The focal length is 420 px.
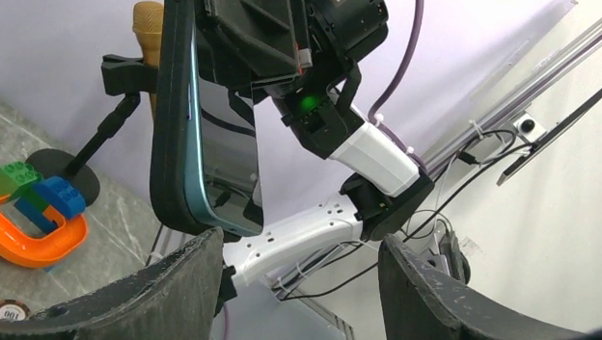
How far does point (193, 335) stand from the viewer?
111mm

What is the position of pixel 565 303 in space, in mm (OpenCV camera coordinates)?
(902, 456, 1352)

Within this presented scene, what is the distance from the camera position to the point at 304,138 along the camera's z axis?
0.387 m

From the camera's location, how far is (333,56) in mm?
352

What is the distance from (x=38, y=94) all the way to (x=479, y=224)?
3.497 ft

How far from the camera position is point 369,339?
125.2cm

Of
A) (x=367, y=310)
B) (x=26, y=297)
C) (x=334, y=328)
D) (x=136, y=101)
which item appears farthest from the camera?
(x=367, y=310)

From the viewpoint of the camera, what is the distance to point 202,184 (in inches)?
5.45

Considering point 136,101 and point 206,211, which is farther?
point 136,101

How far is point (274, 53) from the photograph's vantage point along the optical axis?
21.6 cm

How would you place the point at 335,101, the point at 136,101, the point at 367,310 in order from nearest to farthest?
the point at 335,101
the point at 136,101
the point at 367,310

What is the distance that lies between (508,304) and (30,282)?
133.2 cm

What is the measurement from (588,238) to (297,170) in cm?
99.1

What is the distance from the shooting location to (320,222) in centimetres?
55.9

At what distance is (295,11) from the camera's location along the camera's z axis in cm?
25.8

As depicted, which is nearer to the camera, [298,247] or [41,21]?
[298,247]

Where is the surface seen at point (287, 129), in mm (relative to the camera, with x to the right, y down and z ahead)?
(-23, -74, 779)

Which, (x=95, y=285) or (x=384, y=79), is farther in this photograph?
(x=384, y=79)

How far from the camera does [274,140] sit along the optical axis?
787 millimetres

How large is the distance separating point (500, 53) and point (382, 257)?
0.832m

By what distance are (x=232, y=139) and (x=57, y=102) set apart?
0.680 m

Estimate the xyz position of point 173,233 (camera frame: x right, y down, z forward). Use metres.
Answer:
(-0.235, 0.118, 0.773)

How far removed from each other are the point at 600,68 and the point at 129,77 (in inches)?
40.18
